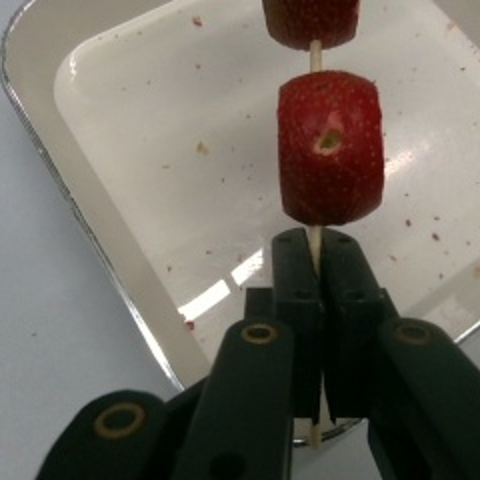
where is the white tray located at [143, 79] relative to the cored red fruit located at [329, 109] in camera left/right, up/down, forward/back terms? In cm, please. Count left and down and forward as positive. [+5.1, -3.0, +6.6]
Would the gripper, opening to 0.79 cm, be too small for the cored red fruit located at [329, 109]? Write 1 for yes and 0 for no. 1
